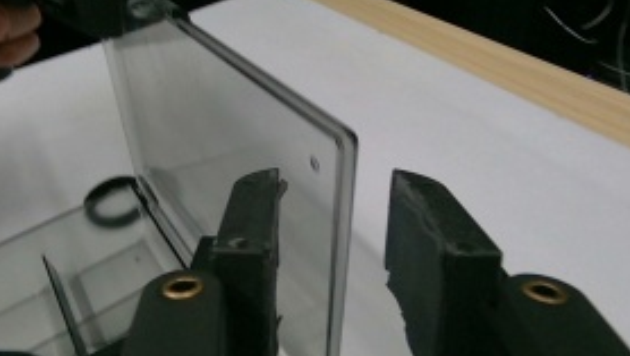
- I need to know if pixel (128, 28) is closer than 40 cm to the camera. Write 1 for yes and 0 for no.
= 1
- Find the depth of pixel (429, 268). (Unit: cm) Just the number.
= 7.9
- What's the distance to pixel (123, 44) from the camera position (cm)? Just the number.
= 22.5
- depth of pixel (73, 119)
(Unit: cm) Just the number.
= 42.2
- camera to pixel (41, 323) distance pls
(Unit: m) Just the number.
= 0.265
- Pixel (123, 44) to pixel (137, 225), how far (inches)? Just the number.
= 4.8
